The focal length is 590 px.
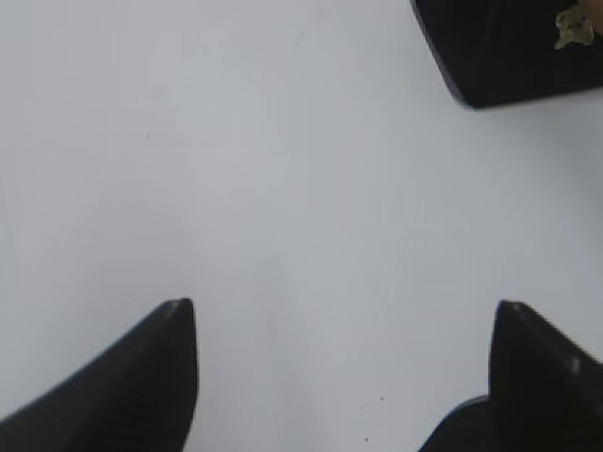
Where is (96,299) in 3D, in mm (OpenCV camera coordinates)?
(-115, 41, 347)

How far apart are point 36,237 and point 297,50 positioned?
23.4 cm

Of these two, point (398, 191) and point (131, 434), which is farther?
point (398, 191)

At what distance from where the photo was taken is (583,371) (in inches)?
3.50

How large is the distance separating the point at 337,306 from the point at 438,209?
3.79 inches

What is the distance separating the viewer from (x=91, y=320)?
0.340m

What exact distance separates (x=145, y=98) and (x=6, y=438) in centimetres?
38.4

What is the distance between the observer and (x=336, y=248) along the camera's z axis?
365 millimetres

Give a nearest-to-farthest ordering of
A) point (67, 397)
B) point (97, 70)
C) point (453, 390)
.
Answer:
point (67, 397) → point (453, 390) → point (97, 70)

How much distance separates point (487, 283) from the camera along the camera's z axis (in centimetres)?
35.3

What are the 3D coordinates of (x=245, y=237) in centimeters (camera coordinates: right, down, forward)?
(-3.4, 0.7, 37.0)

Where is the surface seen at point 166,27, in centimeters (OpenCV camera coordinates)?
(-10.9, -16.0, 47.8)

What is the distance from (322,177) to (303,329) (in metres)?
0.108

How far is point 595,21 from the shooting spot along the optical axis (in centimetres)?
37.8

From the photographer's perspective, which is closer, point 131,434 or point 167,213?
point 131,434

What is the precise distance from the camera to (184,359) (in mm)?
114

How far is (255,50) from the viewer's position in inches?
18.29

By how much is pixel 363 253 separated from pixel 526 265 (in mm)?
100

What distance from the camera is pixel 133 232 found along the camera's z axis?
371 millimetres

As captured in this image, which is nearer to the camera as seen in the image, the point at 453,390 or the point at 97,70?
the point at 453,390

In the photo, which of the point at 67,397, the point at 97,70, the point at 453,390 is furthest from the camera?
the point at 97,70

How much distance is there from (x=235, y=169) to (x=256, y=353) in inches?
5.06

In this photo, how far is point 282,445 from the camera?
0.999 ft
